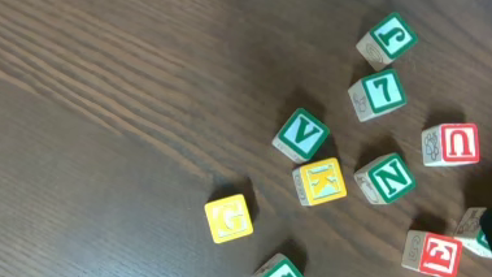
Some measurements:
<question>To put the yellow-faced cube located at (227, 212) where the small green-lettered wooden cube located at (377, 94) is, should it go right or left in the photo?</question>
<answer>Right</answer>
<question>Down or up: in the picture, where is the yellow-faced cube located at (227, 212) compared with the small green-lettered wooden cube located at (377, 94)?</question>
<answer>Down</answer>
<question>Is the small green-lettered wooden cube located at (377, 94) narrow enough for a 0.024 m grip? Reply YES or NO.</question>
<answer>NO</answer>
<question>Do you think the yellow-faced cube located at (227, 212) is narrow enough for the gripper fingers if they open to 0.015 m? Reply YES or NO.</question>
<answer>NO</answer>
